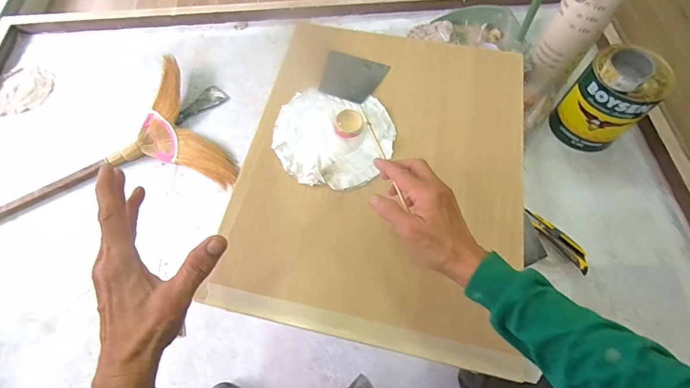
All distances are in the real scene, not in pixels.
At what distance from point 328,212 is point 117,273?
27.9cm

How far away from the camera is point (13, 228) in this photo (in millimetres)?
906

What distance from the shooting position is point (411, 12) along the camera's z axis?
1.16 metres

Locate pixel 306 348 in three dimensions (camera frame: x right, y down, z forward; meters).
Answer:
(-0.082, 0.315, 0.773)

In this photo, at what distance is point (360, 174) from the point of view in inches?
20.94

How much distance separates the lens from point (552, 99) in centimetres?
97.0

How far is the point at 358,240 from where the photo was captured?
1.630ft

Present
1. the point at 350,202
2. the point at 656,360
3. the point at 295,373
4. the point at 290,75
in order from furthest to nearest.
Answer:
the point at 295,373 > the point at 290,75 > the point at 350,202 > the point at 656,360

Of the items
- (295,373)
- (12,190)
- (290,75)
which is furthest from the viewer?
(12,190)

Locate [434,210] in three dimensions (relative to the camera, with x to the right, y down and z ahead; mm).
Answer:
(89, 16, 381)

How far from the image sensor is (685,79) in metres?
1.50

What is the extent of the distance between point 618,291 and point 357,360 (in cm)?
57.2

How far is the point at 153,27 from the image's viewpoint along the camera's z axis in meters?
1.17

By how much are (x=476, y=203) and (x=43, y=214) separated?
41.73 inches

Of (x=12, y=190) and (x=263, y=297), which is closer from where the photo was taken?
(x=263, y=297)

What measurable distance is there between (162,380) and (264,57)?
899 millimetres

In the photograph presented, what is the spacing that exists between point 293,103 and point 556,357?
0.46 metres

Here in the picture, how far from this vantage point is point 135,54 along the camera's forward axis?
45.17 inches

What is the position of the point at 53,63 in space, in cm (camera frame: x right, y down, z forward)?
(-93.9, -42.1, 113.6)

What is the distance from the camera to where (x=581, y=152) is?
38.16 inches

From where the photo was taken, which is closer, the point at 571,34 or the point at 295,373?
the point at 295,373

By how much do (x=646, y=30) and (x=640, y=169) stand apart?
1.28 m

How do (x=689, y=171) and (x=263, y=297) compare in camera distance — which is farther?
(x=689, y=171)
